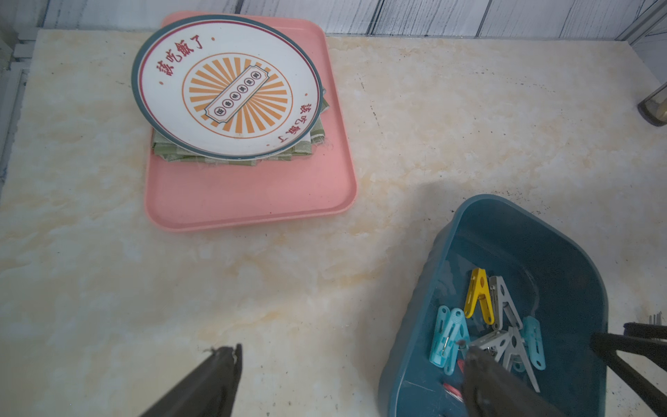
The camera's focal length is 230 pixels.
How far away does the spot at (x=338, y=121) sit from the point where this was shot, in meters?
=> The camera is 0.305 meters from the spot at (x=338, y=121).
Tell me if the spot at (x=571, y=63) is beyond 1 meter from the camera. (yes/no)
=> No
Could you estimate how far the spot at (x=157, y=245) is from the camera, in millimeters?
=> Somewhere near 224 millimeters.
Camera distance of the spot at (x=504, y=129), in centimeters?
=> I'd estimate 37.0 centimeters.
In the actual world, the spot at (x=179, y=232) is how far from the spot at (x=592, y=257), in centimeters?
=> approx 50.6 centimeters
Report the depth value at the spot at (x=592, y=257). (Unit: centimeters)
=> It's roughly 31.5 centimeters from the lens.
